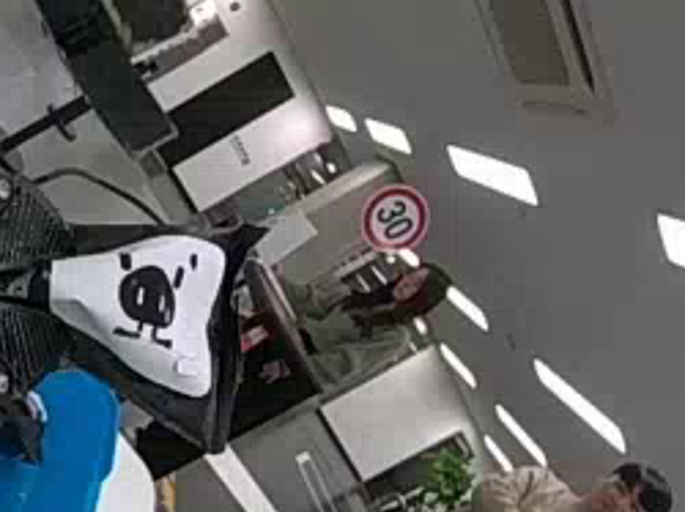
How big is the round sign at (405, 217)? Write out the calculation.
Physical size ~ 43.0 cm
Edge pixels: (363, 217), (428, 217)
Apparent size = 428 - 363 = 65 px
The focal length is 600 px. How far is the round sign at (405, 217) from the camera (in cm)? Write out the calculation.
Depth = focal length * physical size / apparent size = 600 * 43.0 / 65 = 396.9 cm
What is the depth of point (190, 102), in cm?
668.5
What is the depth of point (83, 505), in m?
0.50
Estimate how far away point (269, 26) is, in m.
6.47
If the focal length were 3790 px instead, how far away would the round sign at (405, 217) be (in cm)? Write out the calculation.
Depth = focal length * physical size / apparent size = 3790 * 43.0 / 65 = 2507.2 cm
